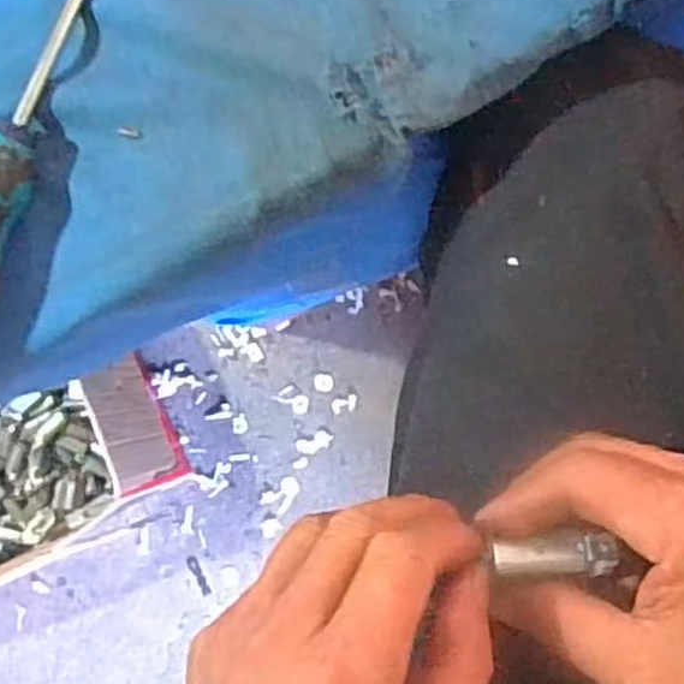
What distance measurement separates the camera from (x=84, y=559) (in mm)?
1029

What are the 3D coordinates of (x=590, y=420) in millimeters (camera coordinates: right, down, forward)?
(100, 32, 344)

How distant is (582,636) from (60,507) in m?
0.81

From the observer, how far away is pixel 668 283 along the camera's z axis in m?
0.34

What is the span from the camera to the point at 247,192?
339 mm

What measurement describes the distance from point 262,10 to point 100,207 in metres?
0.10

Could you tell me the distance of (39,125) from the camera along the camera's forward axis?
0.35m

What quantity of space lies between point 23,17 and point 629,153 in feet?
0.81

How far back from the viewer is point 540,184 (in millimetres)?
355

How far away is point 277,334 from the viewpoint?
1.00 metres

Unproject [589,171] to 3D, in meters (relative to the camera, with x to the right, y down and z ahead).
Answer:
(0.100, -0.067, 0.349)

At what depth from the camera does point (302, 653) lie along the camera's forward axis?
0.24m

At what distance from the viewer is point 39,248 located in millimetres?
358

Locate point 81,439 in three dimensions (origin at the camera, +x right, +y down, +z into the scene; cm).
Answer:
(-28.8, 11.1, 98.6)

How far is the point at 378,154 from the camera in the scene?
33.7cm

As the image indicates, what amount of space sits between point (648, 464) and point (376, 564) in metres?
0.10
